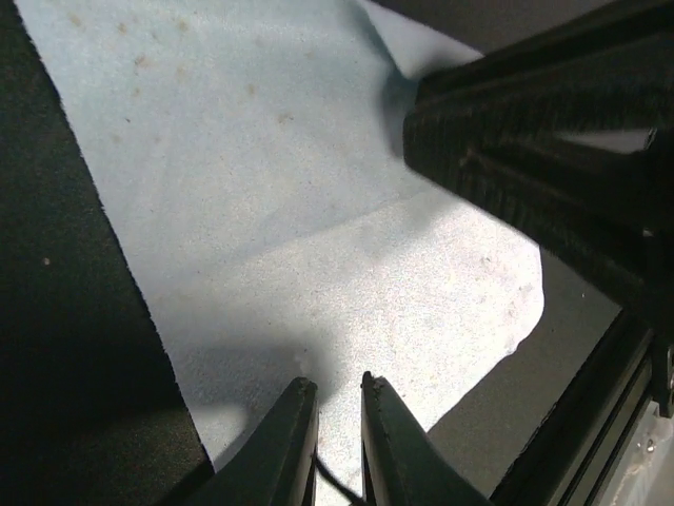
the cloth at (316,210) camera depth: 10cm
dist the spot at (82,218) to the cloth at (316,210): 5cm
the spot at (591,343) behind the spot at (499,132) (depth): 13cm
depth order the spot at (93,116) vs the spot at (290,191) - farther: The spot at (290,191)
